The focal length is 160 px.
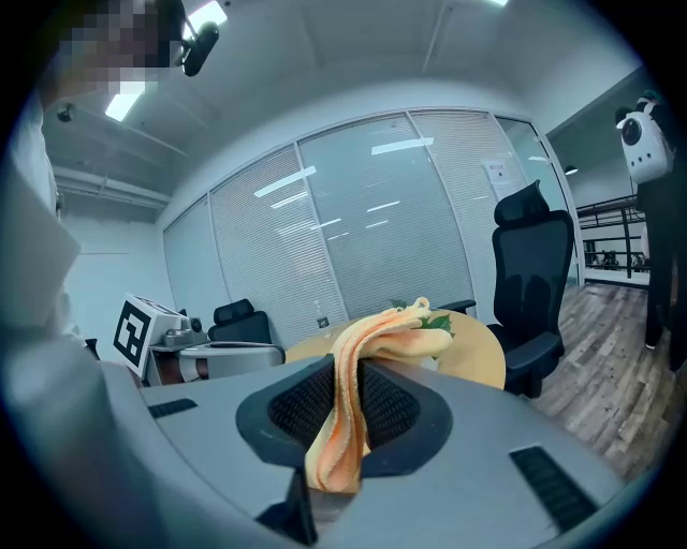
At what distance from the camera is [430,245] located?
47.78 inches

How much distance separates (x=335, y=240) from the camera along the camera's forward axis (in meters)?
1.291

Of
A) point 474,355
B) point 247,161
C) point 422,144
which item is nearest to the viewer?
point 474,355

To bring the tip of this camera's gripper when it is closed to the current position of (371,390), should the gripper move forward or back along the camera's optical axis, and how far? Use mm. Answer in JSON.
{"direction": "back", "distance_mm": 21}

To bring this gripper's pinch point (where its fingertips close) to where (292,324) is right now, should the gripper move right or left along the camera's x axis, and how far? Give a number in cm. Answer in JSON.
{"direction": "left", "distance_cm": 46.0}

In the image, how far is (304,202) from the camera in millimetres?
1304

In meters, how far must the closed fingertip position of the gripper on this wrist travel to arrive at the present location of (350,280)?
1.189

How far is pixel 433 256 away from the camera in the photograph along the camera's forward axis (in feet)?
3.991

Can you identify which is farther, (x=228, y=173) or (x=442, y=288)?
(x=228, y=173)

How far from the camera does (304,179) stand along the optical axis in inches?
51.11

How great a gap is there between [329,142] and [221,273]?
1669 mm

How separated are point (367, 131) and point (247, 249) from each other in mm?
1583

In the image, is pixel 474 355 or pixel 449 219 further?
pixel 449 219

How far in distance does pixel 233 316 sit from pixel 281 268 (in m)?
0.633

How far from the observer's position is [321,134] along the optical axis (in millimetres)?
1267

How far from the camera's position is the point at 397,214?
1.230 metres

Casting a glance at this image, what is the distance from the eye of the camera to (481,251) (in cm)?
115.9

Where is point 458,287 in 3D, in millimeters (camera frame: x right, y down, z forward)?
(958, 120, 1204)

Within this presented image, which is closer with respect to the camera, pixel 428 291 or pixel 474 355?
pixel 474 355

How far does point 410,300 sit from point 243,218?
170.4 centimetres

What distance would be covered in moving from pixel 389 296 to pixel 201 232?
2099 mm

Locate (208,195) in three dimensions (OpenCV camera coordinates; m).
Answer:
(-1.559, -0.895, 1.429)

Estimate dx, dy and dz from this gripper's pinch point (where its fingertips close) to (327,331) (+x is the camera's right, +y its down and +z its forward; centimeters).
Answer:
(-10.1, 31.3, 87.5)

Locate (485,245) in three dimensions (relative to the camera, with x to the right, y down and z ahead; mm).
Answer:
(1231, -252, 1151)

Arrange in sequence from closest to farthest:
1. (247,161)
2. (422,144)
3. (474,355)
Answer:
(474,355) → (422,144) → (247,161)

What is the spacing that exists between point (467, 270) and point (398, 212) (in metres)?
0.765

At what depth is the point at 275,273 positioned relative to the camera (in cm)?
136.2
